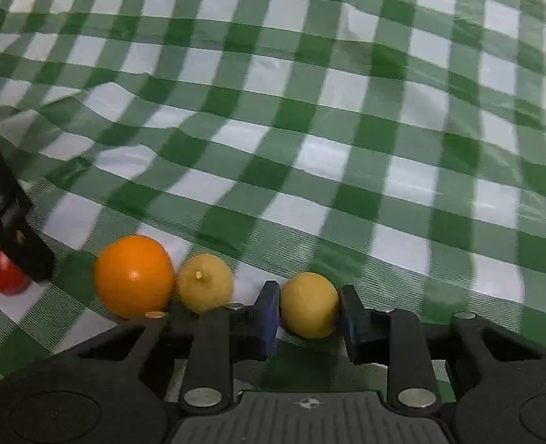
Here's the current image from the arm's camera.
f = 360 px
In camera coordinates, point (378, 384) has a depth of 129 mm.
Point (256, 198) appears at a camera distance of 200 mm.
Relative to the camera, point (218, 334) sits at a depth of 84 mm.
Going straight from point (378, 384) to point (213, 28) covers 271 mm.
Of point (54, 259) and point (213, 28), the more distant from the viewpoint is point (213, 28).
